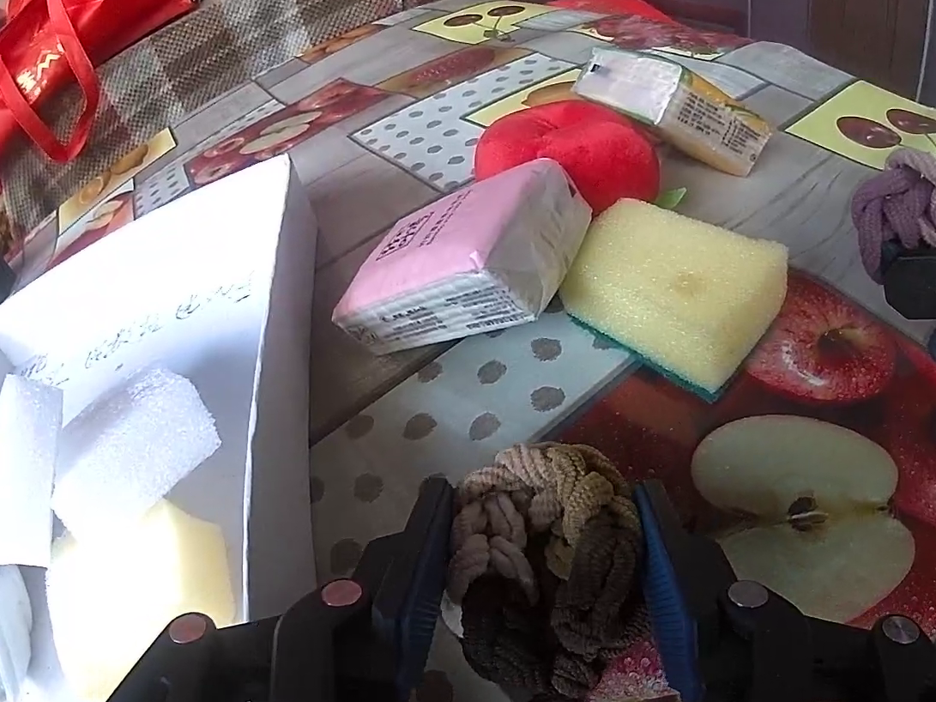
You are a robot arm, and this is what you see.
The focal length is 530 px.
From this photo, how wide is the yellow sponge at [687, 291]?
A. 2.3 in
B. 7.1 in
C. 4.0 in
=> A. 2.3 in
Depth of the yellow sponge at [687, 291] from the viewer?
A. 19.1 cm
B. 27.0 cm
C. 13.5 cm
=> C. 13.5 cm
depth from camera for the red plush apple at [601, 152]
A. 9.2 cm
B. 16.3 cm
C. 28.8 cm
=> B. 16.3 cm
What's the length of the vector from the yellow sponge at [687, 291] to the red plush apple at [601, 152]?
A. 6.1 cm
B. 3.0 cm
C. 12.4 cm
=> A. 6.1 cm
